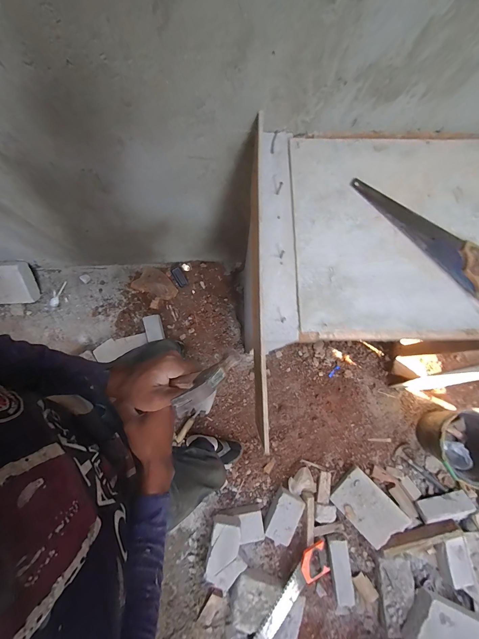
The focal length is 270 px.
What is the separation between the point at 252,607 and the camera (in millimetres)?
1086

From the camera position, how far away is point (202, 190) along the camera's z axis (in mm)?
790

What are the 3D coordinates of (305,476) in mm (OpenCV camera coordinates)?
(306, 723, 1229)

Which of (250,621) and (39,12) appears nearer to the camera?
(39,12)

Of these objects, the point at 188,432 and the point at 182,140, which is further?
the point at 188,432

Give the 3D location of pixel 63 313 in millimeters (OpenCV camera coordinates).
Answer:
(-909, -29, 1381)

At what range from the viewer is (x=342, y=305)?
1.755 ft

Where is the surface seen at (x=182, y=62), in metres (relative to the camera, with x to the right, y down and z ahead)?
(-0.098, -0.444, 0.461)

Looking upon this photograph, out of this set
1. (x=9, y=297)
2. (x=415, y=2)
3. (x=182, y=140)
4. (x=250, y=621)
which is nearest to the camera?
(x=415, y=2)

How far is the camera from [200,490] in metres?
0.703

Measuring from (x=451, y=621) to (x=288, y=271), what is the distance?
150.7 centimetres

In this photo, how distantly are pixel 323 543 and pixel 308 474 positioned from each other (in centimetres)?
27.8

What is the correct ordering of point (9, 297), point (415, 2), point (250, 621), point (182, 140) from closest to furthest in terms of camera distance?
point (415, 2)
point (182, 140)
point (250, 621)
point (9, 297)

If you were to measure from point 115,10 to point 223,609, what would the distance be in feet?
6.029

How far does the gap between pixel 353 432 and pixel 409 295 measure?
1002 mm

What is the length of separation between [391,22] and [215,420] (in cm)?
135.9

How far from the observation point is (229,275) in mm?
1381

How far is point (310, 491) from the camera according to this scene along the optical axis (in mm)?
1219

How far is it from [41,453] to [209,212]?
84.1cm

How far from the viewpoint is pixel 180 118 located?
56.8cm

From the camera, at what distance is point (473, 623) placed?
101.2 cm

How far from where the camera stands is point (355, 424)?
4.340 ft

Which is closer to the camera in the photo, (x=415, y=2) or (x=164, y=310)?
(x=415, y=2)
